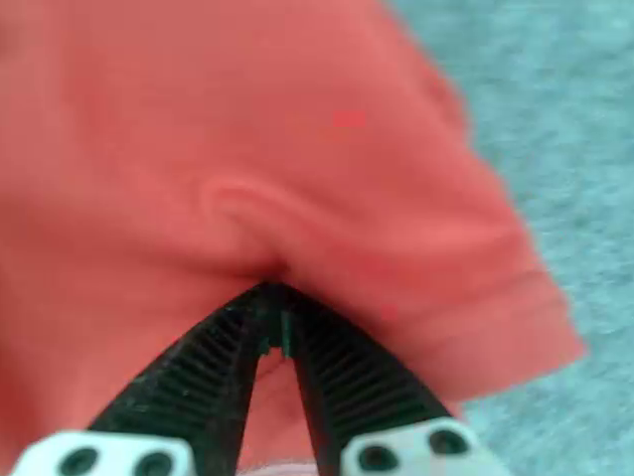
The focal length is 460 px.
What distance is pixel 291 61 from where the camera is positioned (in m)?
0.105

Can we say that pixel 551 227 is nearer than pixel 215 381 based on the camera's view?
No

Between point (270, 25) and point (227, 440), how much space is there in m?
0.088

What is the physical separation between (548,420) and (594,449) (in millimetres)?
25

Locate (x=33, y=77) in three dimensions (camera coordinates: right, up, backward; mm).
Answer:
(-68, 38, -108)

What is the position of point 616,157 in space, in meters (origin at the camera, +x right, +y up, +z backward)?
(0.077, 0.021, -0.119)

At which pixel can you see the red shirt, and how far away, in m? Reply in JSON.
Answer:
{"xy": [247, 150], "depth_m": 0.114}

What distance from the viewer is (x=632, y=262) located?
5.23 inches

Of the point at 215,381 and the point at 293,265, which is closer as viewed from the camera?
the point at 215,381

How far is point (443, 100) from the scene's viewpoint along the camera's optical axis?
11.0 cm

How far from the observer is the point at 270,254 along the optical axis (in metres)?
0.127

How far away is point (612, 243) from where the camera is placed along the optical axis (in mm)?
130

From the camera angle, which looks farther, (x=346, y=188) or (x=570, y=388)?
(x=570, y=388)

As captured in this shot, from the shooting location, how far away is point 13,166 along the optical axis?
0.116m

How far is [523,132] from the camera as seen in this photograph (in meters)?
0.116

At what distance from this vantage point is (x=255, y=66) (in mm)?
105

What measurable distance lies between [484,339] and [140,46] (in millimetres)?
119

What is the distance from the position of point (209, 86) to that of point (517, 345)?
11.1cm
